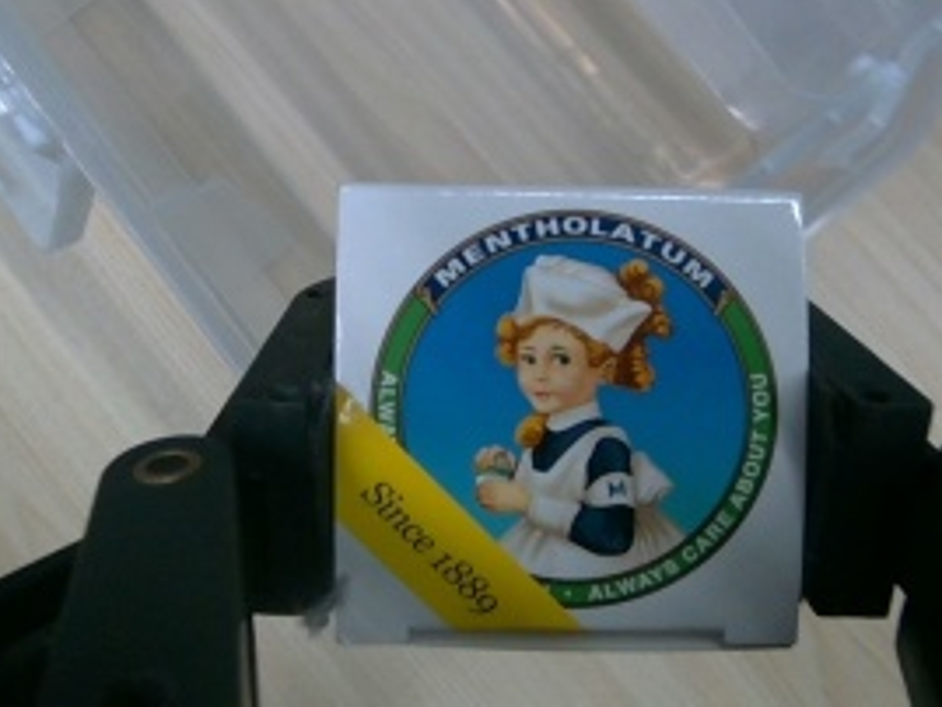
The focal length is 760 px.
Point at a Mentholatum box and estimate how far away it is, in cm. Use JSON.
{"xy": [569, 323], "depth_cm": 7.8}
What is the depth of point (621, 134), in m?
0.29
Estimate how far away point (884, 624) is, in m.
0.27
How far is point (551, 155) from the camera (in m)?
0.29
